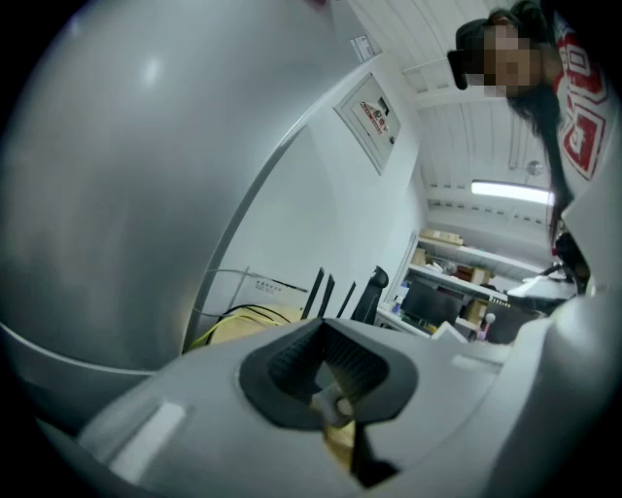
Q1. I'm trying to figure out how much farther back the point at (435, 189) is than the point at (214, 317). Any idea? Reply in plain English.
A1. Looks like 54.4 in.

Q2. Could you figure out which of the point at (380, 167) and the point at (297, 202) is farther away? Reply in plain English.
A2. The point at (380, 167) is the farther one.

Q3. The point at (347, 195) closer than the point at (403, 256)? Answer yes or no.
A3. yes

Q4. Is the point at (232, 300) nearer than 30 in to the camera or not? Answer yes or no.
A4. yes

